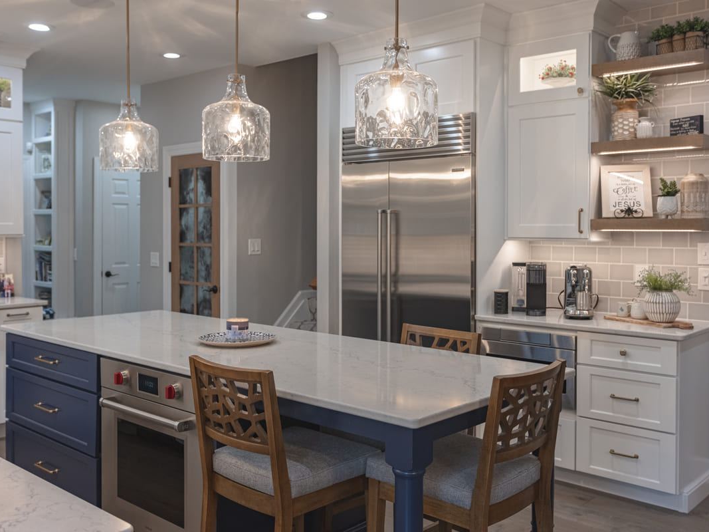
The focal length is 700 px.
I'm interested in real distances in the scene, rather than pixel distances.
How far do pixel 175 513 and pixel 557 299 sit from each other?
9.03 ft

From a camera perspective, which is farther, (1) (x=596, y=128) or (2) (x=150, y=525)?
(1) (x=596, y=128)

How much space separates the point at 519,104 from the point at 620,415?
1.87m

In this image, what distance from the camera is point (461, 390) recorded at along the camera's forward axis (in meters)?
2.12

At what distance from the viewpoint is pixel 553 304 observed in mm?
4382

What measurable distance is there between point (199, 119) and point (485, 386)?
4254mm

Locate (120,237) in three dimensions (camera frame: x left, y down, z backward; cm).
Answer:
(252, -31, -750)

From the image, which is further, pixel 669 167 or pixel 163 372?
pixel 669 167

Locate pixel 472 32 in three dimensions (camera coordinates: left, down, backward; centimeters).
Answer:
(-69, -136, -405)

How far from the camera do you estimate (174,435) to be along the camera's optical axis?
8.15 feet

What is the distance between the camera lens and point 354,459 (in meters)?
2.25

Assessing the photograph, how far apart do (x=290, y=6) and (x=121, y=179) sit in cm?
419

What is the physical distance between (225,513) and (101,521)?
132 cm

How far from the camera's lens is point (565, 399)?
3.80 meters

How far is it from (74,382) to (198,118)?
10.7ft

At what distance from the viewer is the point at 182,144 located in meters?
5.88

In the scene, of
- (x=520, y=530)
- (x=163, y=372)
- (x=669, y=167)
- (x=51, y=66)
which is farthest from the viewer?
(x=51, y=66)

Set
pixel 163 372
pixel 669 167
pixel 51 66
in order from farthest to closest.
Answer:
1. pixel 51 66
2. pixel 669 167
3. pixel 163 372

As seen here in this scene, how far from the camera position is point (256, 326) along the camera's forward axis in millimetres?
3482

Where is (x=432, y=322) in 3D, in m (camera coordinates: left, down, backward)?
(-0.48, 0.35, -4.29)

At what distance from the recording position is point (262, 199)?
18.7 feet

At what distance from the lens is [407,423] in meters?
1.80

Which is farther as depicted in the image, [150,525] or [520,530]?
[520,530]
